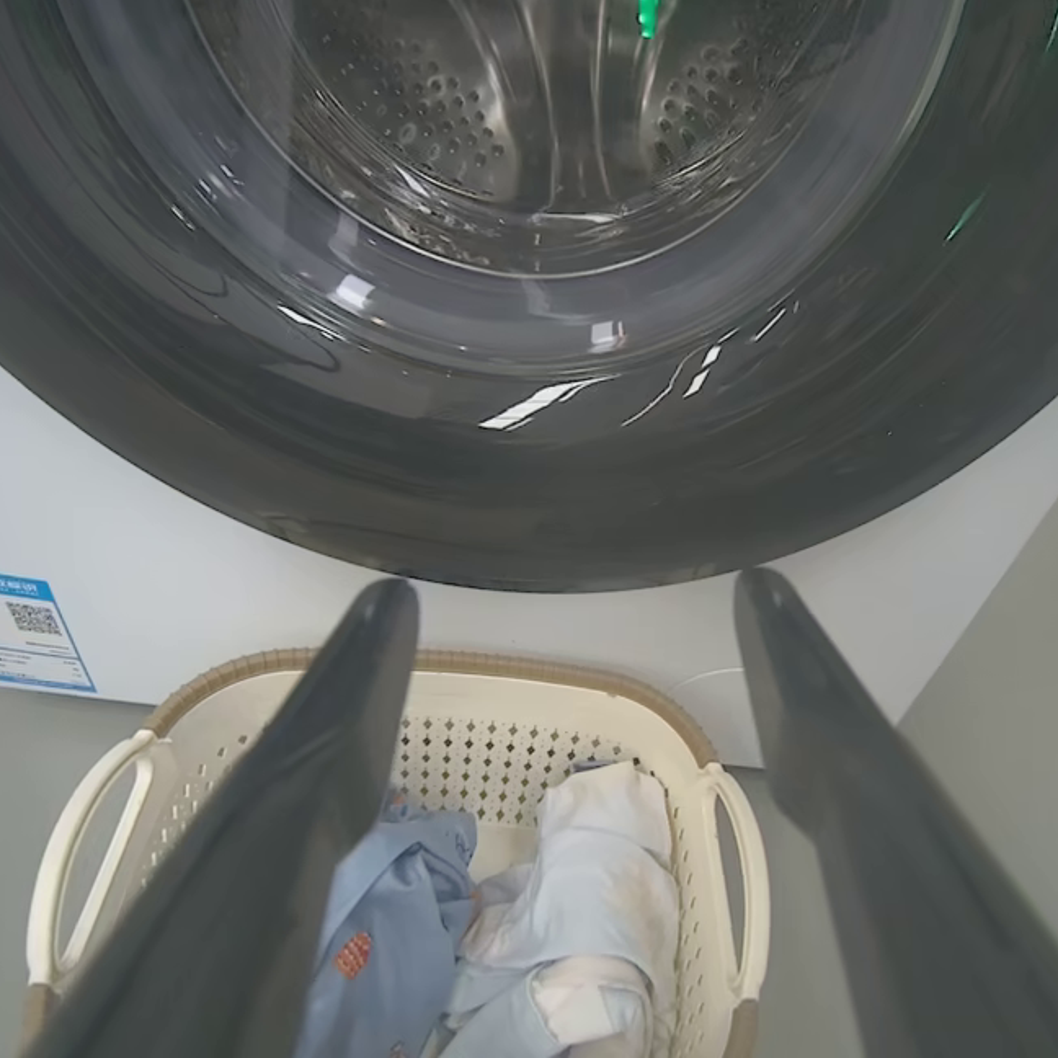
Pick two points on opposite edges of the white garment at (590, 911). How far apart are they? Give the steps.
Actual size ≈ 10.0 cm
Endpoints: (479, 911), (676, 911)
Size in pixels = 676 − 479 = 197 px
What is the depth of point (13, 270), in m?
0.287
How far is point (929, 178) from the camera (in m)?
0.269
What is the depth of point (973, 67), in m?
0.248
